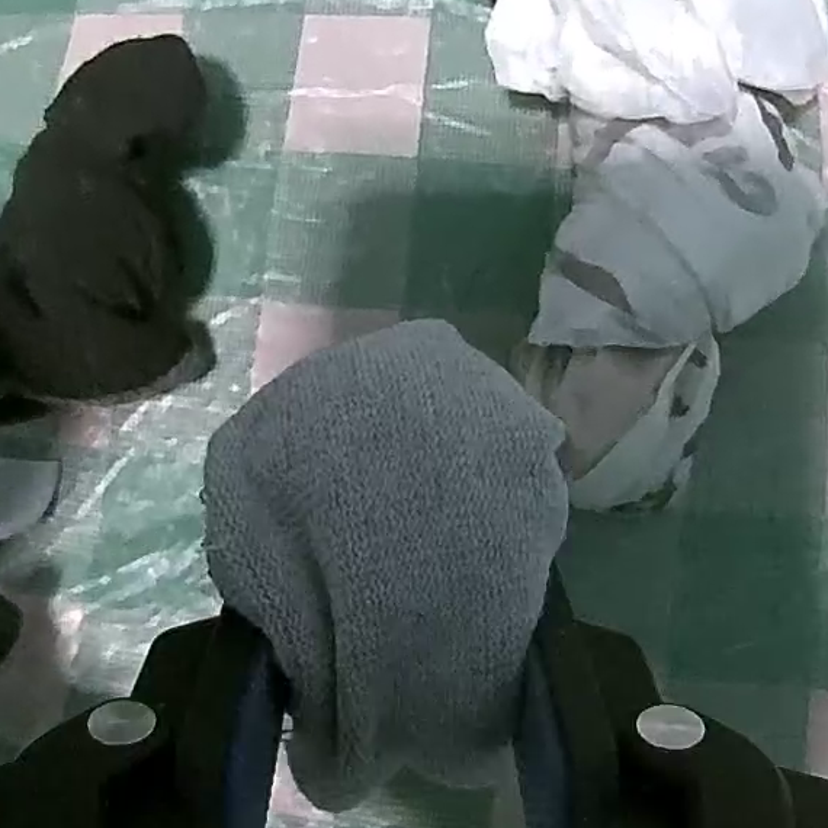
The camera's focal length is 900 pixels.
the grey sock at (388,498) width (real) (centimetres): 4.0
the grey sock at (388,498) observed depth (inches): 3.9
